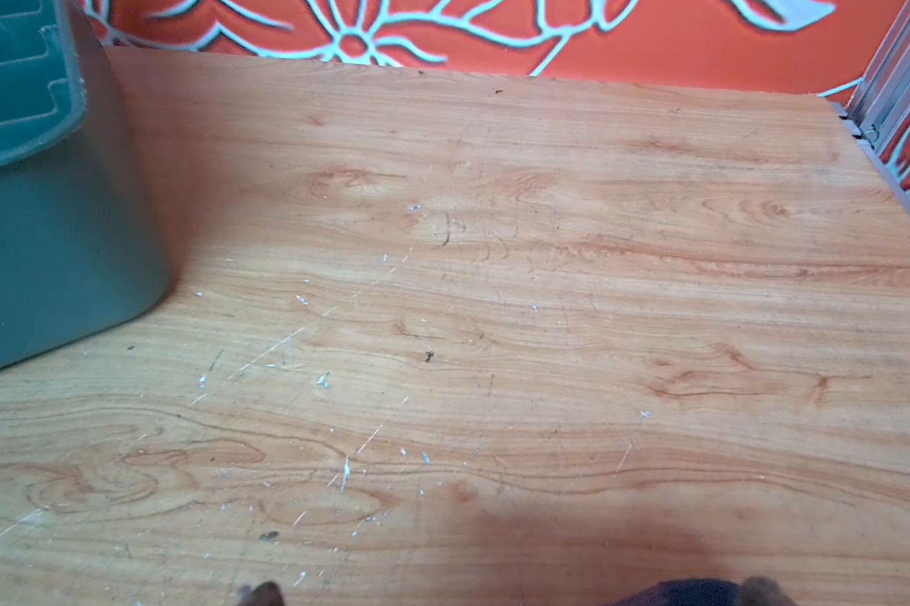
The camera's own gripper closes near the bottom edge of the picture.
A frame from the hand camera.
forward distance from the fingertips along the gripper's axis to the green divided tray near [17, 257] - 107 mm
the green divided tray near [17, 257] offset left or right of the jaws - 184 mm to the left
